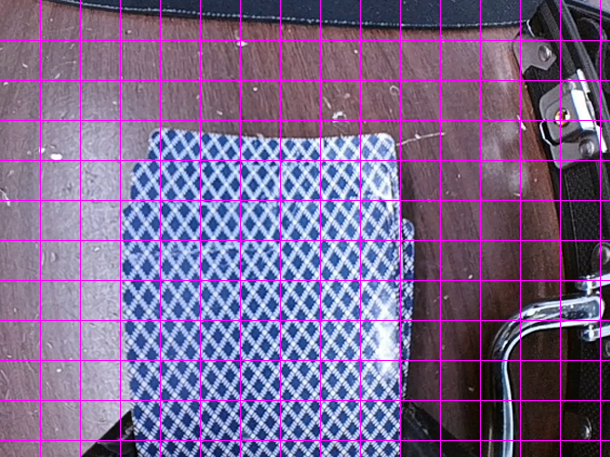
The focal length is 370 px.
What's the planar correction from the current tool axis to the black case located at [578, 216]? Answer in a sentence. Adjust 10.0 cm right and 5.3 cm up.
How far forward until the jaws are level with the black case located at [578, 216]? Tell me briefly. About 2.2 cm, forward only.
